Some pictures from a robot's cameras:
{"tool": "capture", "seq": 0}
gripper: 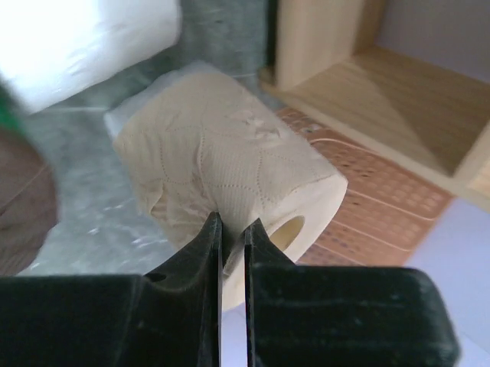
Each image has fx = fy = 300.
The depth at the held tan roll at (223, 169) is 13.3 cm.
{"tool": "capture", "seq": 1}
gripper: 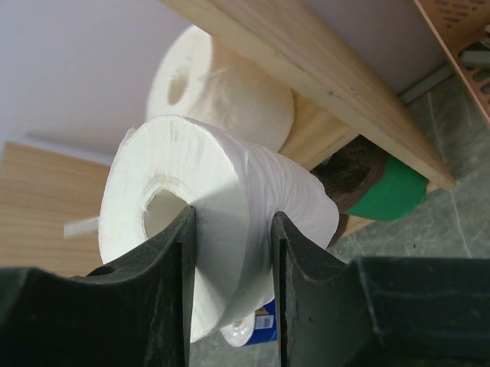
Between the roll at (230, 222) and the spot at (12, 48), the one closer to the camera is the roll at (230, 222).
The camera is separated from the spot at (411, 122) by 43.6 cm.
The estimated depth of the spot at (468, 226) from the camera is 40.1 cm.
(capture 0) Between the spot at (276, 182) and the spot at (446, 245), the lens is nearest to the spot at (276, 182).
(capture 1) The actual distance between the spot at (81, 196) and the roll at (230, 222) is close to 40.8 cm.
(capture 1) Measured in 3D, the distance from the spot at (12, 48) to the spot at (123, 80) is 12.0 cm.
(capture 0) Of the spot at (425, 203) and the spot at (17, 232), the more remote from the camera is the spot at (425, 203).
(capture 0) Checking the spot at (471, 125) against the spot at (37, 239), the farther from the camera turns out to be the spot at (471, 125).
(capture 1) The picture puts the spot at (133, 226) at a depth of 16.3 cm.
